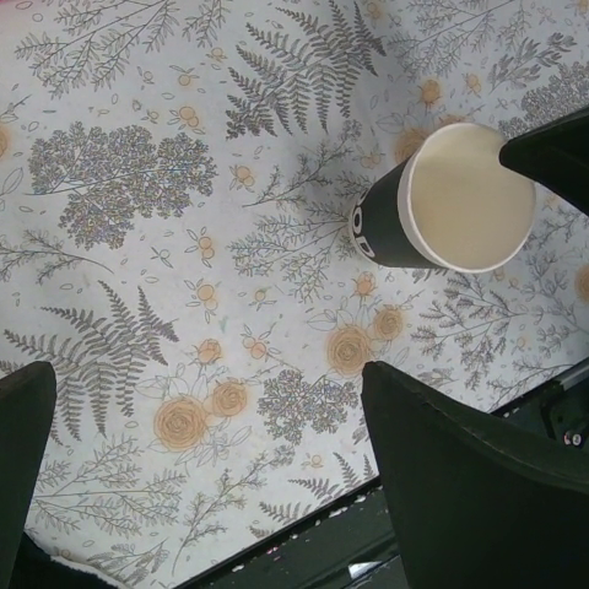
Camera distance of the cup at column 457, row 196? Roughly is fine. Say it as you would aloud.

three hundred thirty-eight millimetres

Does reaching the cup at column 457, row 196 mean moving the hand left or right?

right

